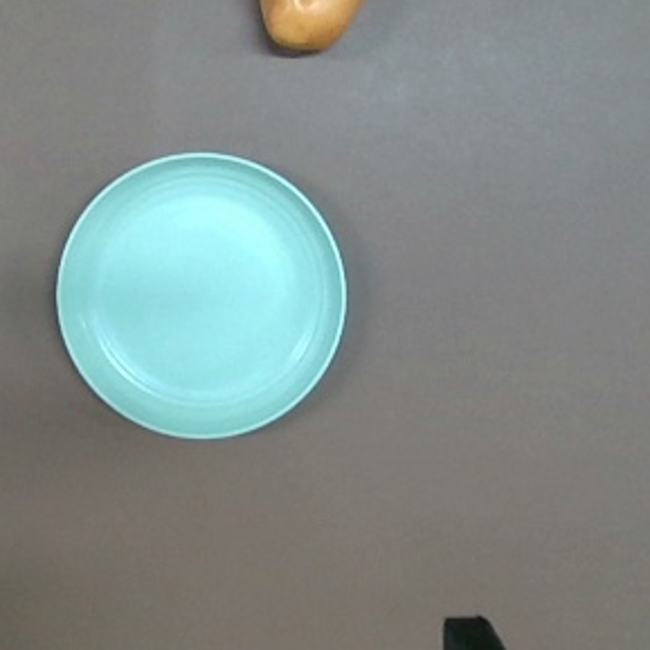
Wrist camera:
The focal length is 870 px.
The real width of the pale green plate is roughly 20 centimeters.
